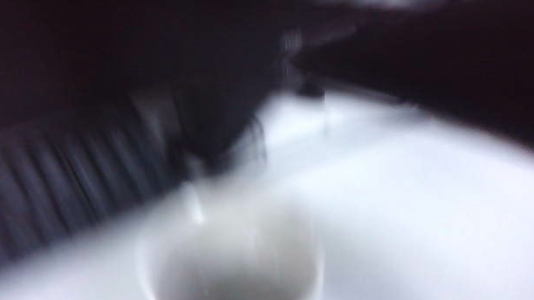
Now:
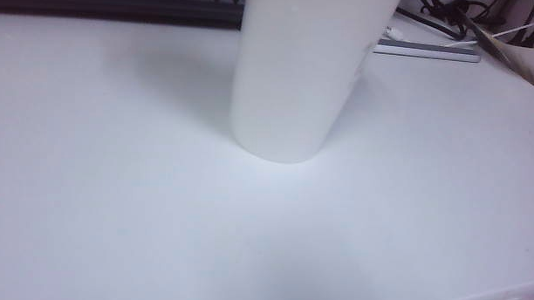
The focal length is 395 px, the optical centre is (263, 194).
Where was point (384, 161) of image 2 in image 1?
out of view
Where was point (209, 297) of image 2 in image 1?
out of view
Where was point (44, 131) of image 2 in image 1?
out of view
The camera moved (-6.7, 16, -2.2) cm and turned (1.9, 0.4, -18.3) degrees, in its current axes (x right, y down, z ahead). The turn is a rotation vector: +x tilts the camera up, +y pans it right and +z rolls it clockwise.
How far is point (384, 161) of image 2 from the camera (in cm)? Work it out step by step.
Match in image 1: out of view, so can't triangulate
Depth ~ 29.7 cm
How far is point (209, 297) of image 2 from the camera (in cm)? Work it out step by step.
Match in image 1: out of view, so can't triangulate
Depth ~ 18.1 cm
